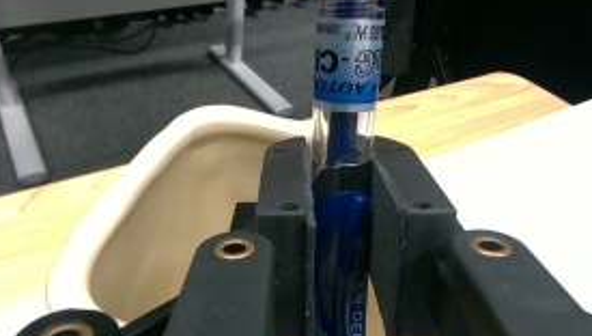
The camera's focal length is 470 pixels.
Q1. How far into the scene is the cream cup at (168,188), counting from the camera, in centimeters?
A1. 12.8 cm

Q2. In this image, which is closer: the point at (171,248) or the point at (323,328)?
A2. the point at (323,328)

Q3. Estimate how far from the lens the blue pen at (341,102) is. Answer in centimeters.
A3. 8.1 cm

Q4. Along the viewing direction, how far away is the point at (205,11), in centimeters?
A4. 210.6 cm

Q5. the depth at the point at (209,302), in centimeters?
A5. 6.0 cm

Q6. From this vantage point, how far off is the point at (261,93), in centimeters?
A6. 160.5 cm

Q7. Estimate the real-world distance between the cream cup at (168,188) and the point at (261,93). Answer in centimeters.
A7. 150.1 cm

